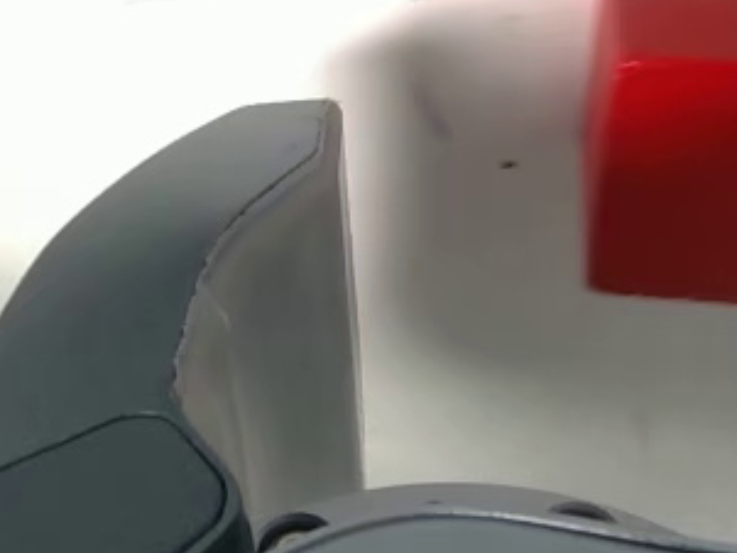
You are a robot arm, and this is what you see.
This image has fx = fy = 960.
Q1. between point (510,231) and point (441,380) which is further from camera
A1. point (441,380)

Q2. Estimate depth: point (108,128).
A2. 188 millimeters

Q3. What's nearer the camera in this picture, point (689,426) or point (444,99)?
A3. point (444,99)

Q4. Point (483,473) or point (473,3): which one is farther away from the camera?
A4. point (483,473)

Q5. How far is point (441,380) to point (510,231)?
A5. 46 millimeters

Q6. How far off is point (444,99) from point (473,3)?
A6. 19 millimeters

